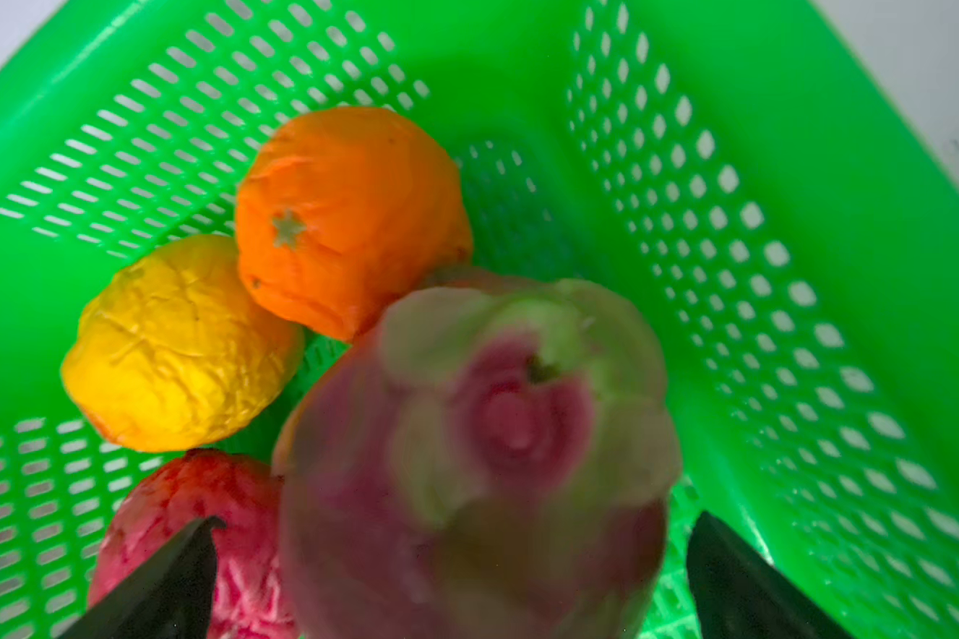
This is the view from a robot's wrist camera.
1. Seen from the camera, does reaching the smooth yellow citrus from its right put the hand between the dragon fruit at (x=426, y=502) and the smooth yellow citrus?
yes
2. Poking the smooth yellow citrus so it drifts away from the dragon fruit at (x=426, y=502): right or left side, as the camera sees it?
right
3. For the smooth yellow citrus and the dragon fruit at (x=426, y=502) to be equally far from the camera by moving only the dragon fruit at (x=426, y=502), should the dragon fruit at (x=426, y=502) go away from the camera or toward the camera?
away from the camera
